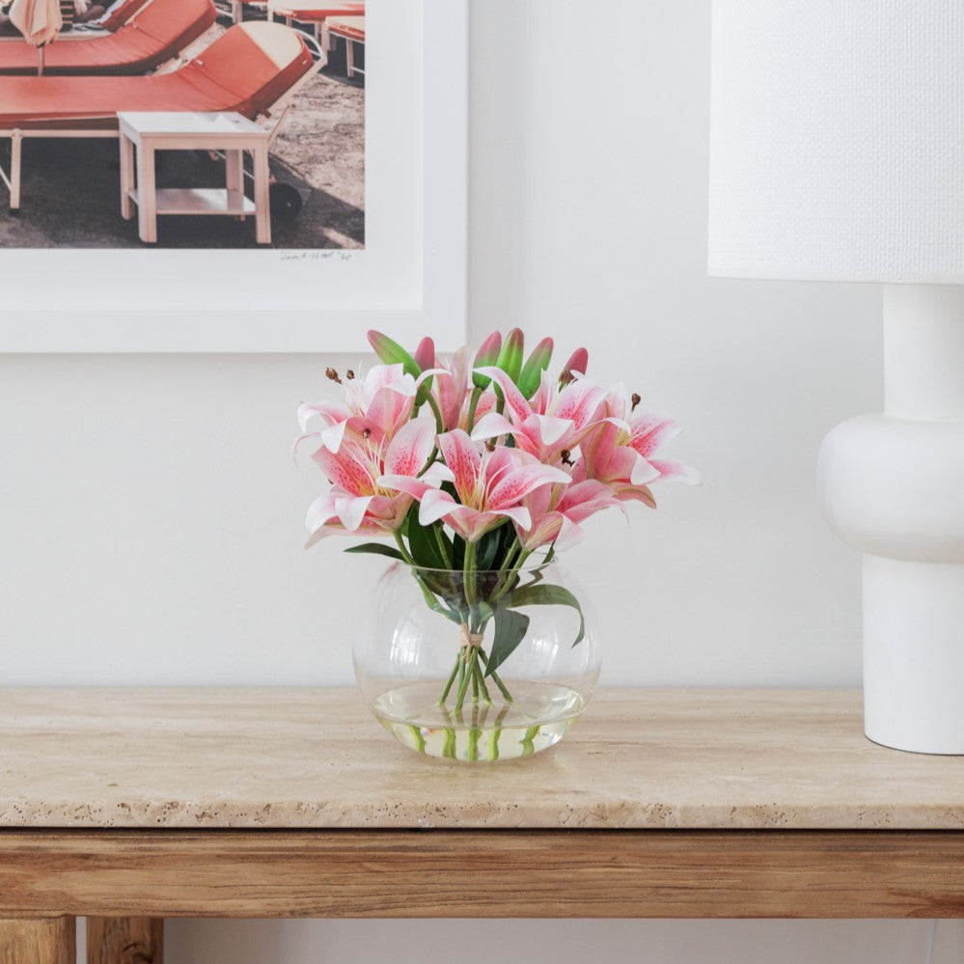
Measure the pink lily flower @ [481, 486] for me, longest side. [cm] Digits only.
13
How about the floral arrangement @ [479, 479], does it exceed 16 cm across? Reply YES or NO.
YES
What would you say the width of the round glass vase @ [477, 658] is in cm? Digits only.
18
